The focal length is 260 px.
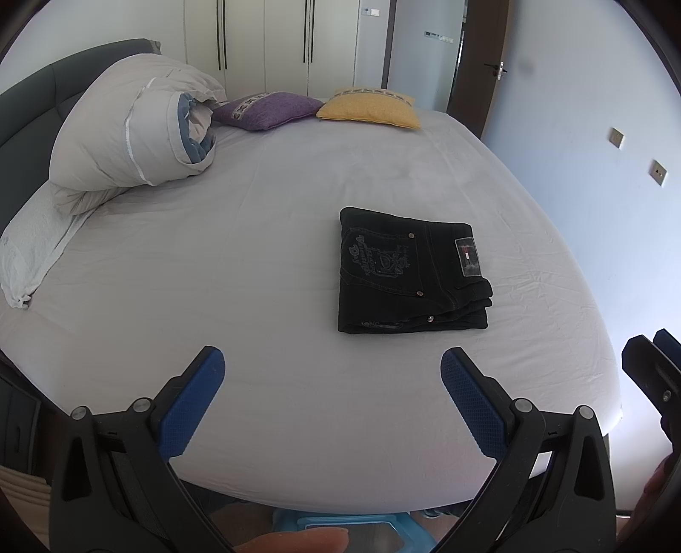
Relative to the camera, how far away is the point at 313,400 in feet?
1.000

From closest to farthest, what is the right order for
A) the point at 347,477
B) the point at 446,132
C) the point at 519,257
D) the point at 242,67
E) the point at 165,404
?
the point at 165,404, the point at 347,477, the point at 519,257, the point at 446,132, the point at 242,67

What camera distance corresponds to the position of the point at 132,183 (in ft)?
1.736

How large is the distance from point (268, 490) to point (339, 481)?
86 millimetres

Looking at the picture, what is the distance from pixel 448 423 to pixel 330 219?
43.4cm

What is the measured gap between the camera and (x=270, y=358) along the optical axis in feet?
1.111

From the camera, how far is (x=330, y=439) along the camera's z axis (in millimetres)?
272

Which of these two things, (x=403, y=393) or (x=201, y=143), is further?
(x=201, y=143)

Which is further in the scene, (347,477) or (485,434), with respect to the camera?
(347,477)

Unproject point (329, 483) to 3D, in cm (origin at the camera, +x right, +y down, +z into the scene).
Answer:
(-0.5, 24.6, 23.5)

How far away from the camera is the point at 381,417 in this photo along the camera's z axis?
0.291m

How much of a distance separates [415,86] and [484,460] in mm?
4196

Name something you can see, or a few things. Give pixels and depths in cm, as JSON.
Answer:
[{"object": "yellow cushion", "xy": [368, 107], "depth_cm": 95.4}, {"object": "pants", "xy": [407, 272], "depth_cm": 41.2}, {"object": "rolled duvet", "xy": [135, 135], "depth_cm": 42.3}, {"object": "purple cushion", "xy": [268, 109], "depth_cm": 87.0}, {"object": "bed", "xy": [255, 263], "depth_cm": 44.8}]

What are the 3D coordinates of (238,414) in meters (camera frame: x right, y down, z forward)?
(-0.123, 0.179, 0.284)

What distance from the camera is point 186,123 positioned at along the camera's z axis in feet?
1.553

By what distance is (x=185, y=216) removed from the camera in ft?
1.766

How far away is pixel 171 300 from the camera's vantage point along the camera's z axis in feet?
1.276

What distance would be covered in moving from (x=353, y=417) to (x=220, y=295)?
0.913 ft
